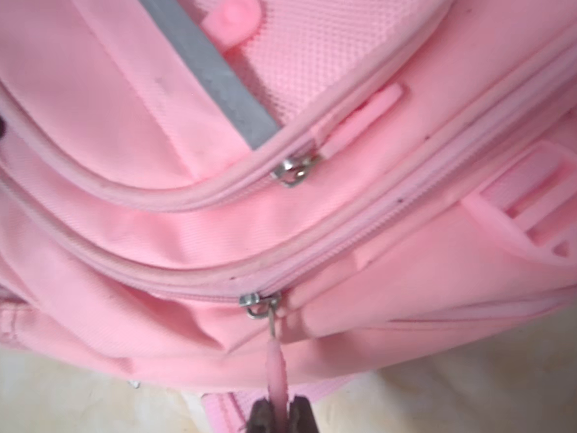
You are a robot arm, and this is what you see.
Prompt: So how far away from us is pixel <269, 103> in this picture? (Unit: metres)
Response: Roughly 0.092 metres.

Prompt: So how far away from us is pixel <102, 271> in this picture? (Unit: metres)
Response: Roughly 0.107 metres.

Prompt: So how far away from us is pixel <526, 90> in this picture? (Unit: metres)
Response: Roughly 0.089 metres.

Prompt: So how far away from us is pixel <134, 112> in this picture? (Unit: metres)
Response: Roughly 0.102 metres.

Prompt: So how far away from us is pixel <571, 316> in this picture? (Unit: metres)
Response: Roughly 0.139 metres.

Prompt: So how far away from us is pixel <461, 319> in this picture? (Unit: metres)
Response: Roughly 0.115 metres.

